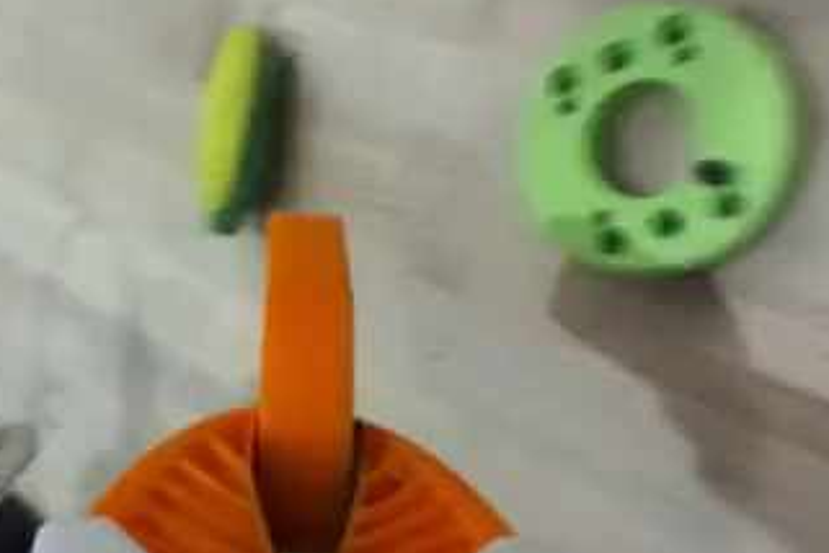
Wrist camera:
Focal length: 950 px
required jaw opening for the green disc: 9 cm
